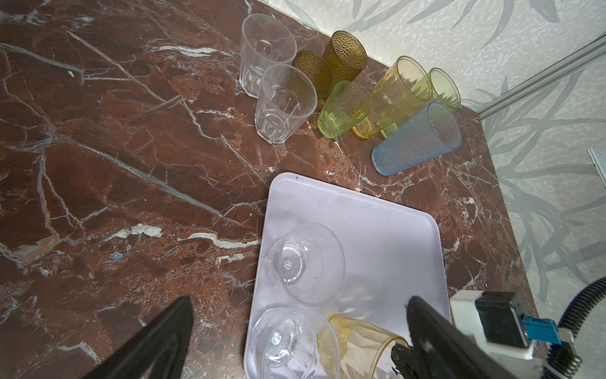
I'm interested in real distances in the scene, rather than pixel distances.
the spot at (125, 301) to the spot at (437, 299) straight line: 504 millimeters
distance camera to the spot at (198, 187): 299 millimeters
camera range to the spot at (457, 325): 194 millimeters
